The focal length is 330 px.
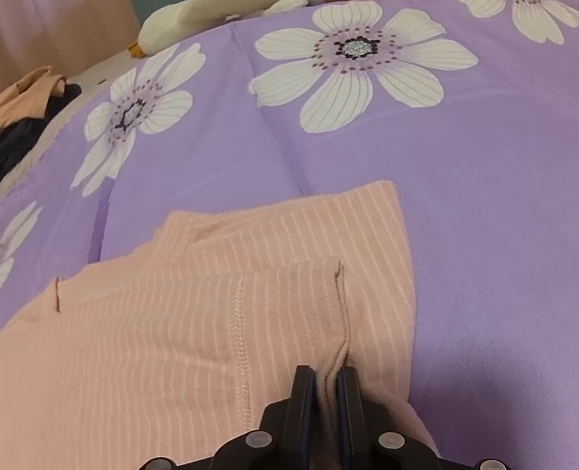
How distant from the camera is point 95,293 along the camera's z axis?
0.604 ft

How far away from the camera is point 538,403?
7.9 cm

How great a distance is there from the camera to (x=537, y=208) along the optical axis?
0.449ft

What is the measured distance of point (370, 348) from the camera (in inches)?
4.24

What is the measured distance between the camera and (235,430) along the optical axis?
10.0 cm

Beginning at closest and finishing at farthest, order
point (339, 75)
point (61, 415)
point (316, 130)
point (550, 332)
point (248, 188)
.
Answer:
1. point (550, 332)
2. point (61, 415)
3. point (248, 188)
4. point (316, 130)
5. point (339, 75)

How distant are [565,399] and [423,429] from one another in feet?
0.19

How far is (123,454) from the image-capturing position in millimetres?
102

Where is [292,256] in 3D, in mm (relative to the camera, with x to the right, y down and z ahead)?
(1, 10, 146)

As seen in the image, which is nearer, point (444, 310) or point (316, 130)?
point (444, 310)

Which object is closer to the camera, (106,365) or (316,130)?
(106,365)

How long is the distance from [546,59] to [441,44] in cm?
12.9

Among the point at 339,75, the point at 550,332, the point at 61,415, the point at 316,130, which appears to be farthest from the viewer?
the point at 339,75

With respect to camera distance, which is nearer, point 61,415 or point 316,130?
point 61,415

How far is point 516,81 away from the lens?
226 mm

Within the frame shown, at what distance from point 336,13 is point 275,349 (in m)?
0.41

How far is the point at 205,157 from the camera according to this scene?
26.4cm

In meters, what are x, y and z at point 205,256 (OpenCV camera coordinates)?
(-0.044, 0.010, 0.171)

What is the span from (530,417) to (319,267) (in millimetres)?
101

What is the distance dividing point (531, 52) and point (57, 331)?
20.21 inches

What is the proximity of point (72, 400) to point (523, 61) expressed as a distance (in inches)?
18.31

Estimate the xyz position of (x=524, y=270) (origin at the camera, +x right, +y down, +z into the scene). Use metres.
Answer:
(0.102, 0.012, 0.117)

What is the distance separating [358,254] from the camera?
0.449 feet
